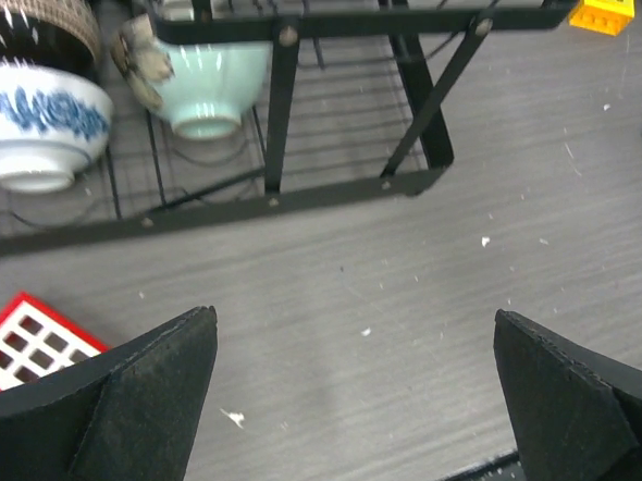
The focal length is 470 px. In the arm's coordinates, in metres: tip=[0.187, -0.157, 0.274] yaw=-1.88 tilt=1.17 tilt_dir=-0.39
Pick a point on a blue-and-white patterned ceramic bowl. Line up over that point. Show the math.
Blue-and-white patterned ceramic bowl: pixel (10, 114)
Spot straight below the gripper: (294, 372)
Gap right in the picture ≈ -0.193 m
Gap up in the picture ≈ 0.147 m
Picture right, in the arm's axes = (cos(yaw), sin(yaw)) = (cos(-1.88), sin(-1.88)) = (-0.304, -0.953)
Picture up, in the arm's axes = (-sin(yaw), cos(yaw)) = (0.953, -0.304)
Move = gap right · picture right + gap up · picture up = -0.193 · (-0.304, -0.953) + 0.147 · (0.953, -0.304) = (0.199, 0.139) m
Goal = tip + move = (0.187, -0.157) + (0.199, 0.139) = (0.386, -0.018) m
Distance to move = √(0.199² + 0.139²) = 0.243 m
Lined up before moving (within 0.02 m)? 0.243 ≥ 0.02, so no
